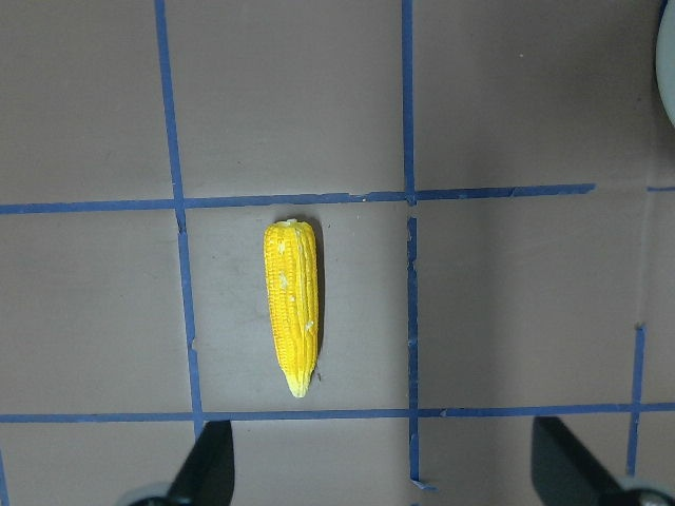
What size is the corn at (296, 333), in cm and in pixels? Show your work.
Real size ≈ 18.5 cm
Edge pixels: (289, 220), (301, 397)
Size in pixels = √((301 − 289)² + (397 − 220)²) = 177 px
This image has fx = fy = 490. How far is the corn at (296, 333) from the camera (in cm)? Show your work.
Distance from the camera = focal length × real size ÷ size in pixels = 490 × 18.5 ÷ 177 = 51.2 cm
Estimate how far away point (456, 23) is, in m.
0.468
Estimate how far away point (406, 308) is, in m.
0.518
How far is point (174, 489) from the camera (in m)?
0.112
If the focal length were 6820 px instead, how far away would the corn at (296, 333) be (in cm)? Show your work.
Distance from the camera = focal length × real size ÷ size in pixels = 6820 × 18.5 ÷ 177 = 712.8 cm
